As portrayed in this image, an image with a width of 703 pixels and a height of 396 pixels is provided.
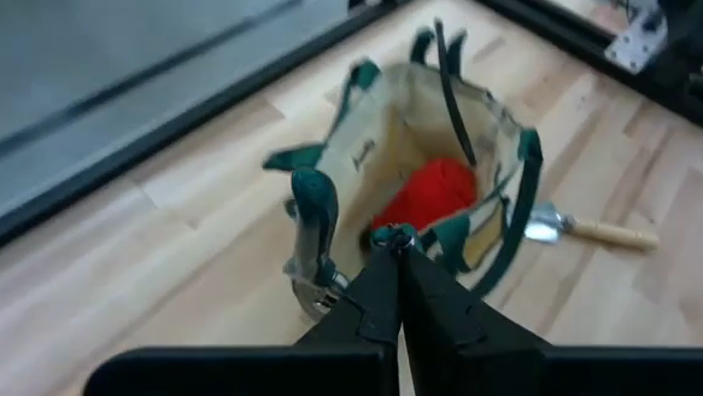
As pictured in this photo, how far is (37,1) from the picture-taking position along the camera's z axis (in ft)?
6.25

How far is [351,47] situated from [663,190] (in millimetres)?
441

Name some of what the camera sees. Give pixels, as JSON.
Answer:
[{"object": "red glove", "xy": [426, 194]}]

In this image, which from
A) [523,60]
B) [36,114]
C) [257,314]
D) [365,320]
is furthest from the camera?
[36,114]

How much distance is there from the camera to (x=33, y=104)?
1569mm

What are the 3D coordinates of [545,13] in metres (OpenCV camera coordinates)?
(0.308, -0.292, 0.605)

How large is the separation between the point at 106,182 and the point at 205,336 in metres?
0.20

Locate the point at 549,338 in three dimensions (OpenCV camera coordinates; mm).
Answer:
(180, 128, 348)

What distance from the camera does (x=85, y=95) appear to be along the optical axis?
1627mm

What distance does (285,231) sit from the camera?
0.40 meters

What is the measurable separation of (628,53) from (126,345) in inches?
26.89

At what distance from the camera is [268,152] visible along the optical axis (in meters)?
0.46

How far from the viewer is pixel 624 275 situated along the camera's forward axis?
383 mm

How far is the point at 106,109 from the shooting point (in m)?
1.61

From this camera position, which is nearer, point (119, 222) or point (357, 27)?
point (119, 222)

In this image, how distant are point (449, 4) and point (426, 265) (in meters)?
0.64

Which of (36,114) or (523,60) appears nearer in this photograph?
(523,60)

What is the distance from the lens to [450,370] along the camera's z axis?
62 mm
